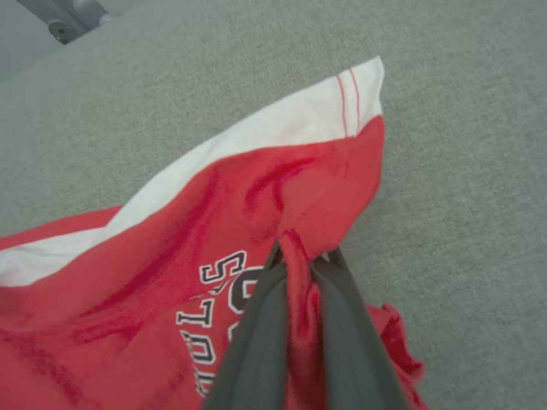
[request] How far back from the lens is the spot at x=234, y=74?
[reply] 177 millimetres
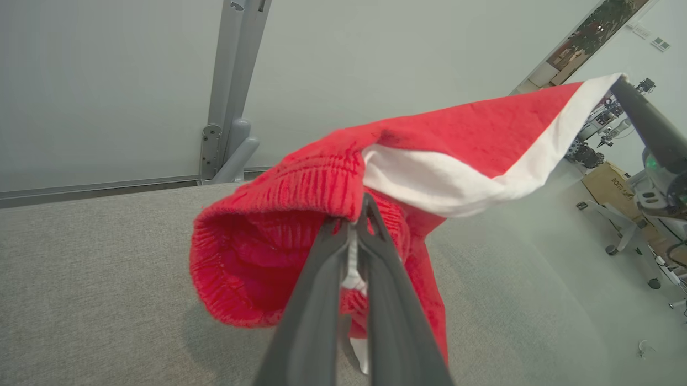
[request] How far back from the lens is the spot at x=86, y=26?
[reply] 305 millimetres
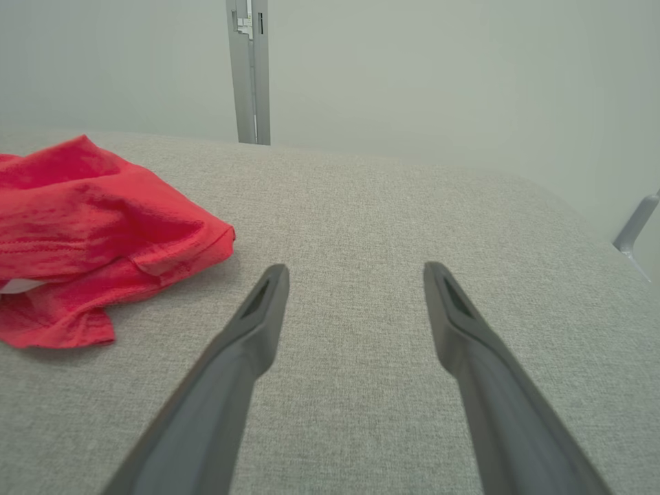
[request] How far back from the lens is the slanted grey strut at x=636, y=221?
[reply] 861 millimetres
